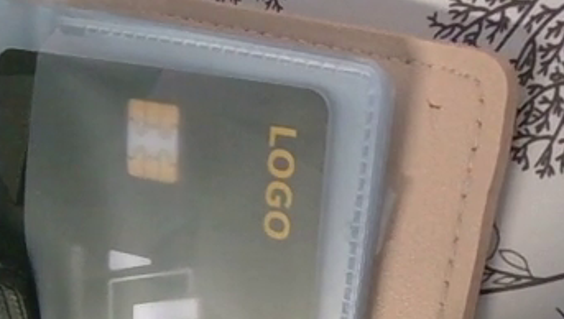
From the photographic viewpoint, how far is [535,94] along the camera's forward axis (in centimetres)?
8.2

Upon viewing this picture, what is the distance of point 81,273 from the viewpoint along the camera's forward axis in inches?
4.56

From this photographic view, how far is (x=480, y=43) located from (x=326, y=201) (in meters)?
0.028

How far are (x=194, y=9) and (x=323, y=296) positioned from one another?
0.180 ft

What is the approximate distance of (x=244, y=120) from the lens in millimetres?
94

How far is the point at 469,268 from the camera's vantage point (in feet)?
0.279

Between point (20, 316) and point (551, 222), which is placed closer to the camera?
point (551, 222)

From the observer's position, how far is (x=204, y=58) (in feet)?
0.323

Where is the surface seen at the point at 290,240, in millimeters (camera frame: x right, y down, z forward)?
(1, 11, 92)

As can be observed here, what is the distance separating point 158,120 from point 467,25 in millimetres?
45

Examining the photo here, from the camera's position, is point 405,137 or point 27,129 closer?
point 405,137

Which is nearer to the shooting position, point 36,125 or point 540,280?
point 540,280

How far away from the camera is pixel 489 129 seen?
83 millimetres

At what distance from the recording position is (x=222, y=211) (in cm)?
9.8

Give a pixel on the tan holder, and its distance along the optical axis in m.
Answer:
(456,183), 0.085 m

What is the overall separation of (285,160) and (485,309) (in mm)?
32

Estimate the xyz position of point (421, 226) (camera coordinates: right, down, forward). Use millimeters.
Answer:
(18, 8, 88)

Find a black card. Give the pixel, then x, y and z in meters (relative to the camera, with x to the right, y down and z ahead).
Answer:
(189, 240), at (-0.012, 0.011, 0.102)

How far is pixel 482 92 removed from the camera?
8.3 centimetres
